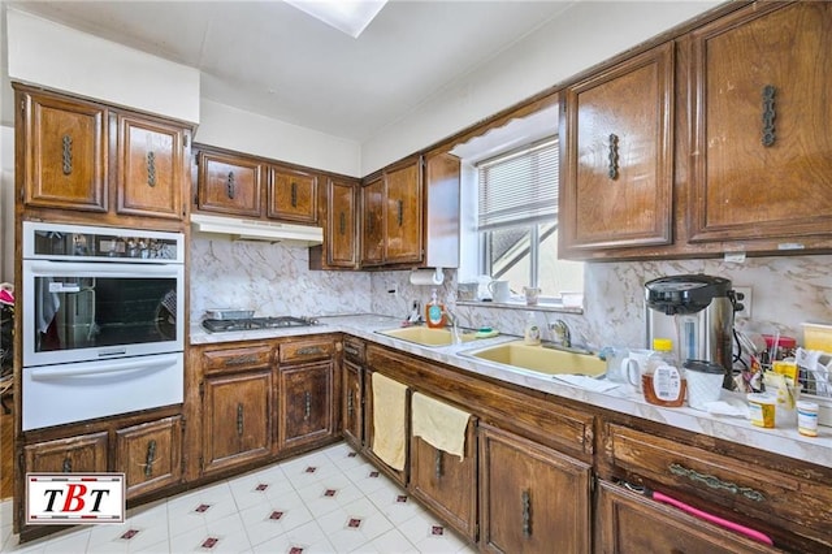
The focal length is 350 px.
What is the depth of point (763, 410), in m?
0.89
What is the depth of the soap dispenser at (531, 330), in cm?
197.6
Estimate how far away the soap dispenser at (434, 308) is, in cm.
257.4
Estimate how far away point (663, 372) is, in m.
1.04
